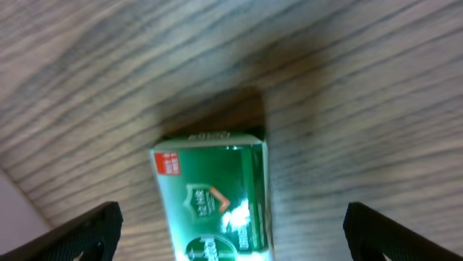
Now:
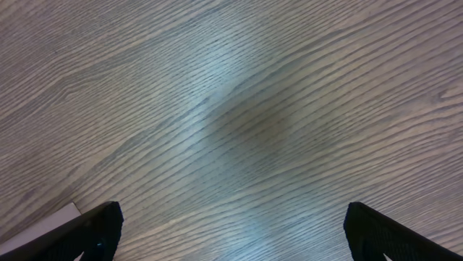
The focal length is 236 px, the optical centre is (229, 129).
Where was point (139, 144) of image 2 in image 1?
[121, 40]
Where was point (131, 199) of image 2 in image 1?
[105, 163]
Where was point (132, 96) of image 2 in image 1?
out of view
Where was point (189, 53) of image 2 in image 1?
out of view
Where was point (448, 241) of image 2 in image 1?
out of view
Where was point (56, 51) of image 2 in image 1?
out of view
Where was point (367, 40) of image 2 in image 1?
out of view
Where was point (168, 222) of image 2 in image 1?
hidden
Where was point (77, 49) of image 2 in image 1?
out of view
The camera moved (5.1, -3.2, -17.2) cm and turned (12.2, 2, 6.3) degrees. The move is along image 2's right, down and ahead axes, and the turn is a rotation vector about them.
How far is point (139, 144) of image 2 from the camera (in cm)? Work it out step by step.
Match in image 1: (121, 40)
Lens distortion: small
Without the rotation = (121, 40) rotated by (-12.2, -2, -6.3) degrees = (110, 105)
Shift in y = 105 - 144 = -39 px
Pixels from centre = 105 - 129 = -24 px
Depth = (focal length × move down - pixels from centre × move ahead) / shift = (236 × (-3.2) - (-24) × (-17.2)) / (-39) = (-755.2 - 412.8) / (-39) = -1168 / (-39) = 29.9 cm
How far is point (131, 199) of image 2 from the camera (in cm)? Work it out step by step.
Match in image 1: (105, 163)
Lens distortion: small
Without the rotation = (105, 163) rotated by (-12.2, -2, -6.3) degrees = (94, 233)
Shift in x = 94 - 131 = -37 px
Pixels from centre = 94 - 229 = -135 px
Depth = (focal length × move right - pixels from centre × move ahead) / shift = (236 × 5.1 - (-135) × (-17.2)) / (-37) = (1203.6 - 2322) / (-37) = -1118.4 / (-37) = 30.2 cm
